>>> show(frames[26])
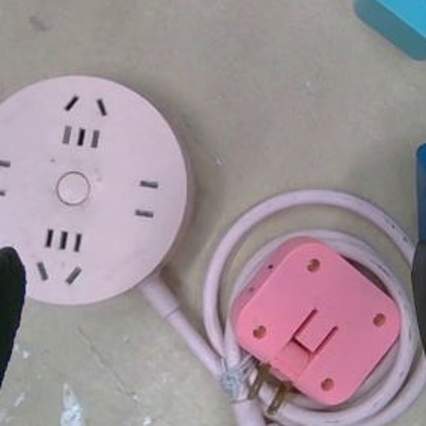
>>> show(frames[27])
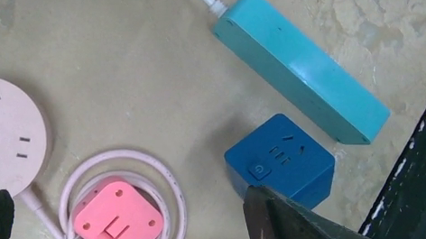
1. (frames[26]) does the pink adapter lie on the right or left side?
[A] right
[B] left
A
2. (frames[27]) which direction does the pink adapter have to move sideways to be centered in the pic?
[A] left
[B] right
B
